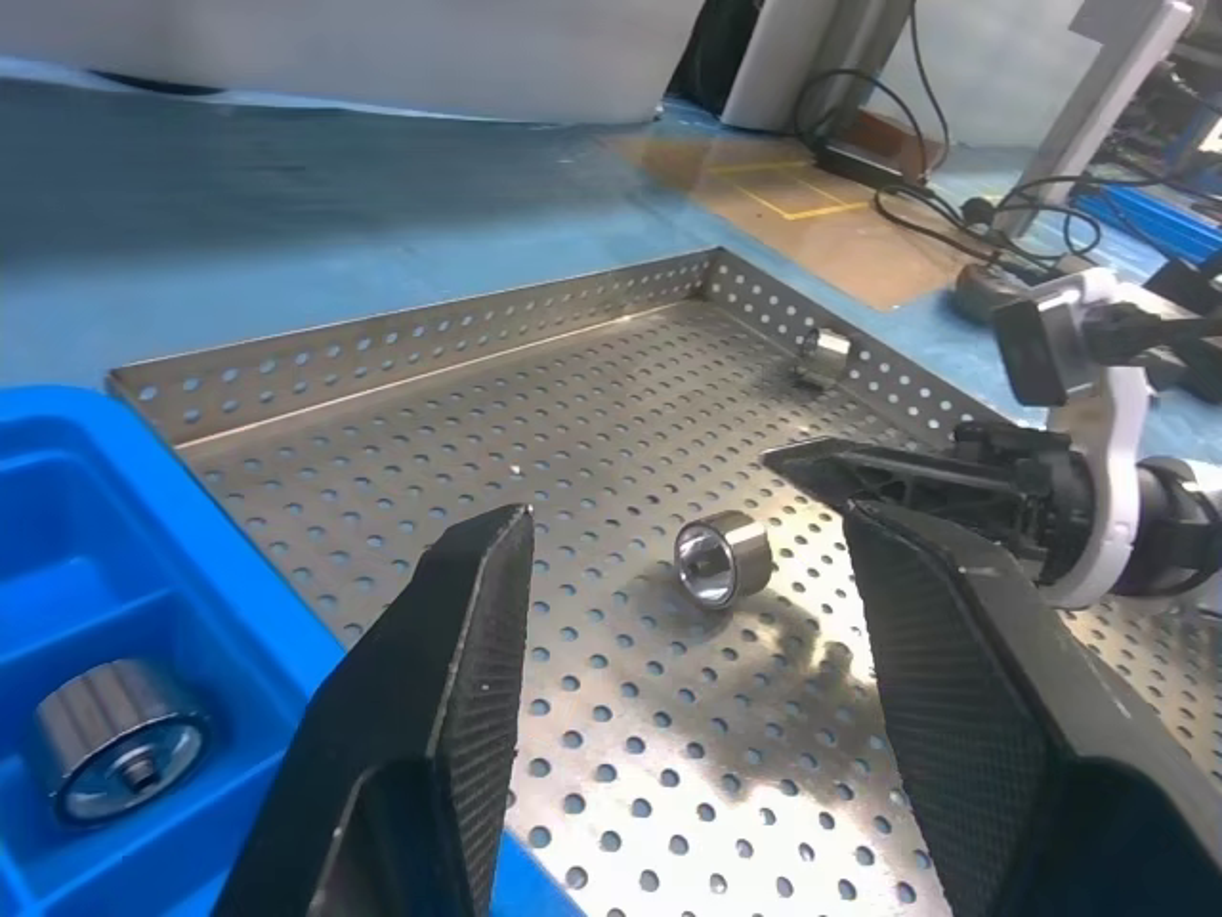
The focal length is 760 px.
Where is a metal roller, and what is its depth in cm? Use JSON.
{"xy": [722, 554], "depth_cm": 31.9}
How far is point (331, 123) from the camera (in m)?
0.591
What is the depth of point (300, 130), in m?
0.562
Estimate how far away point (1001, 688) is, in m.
0.066
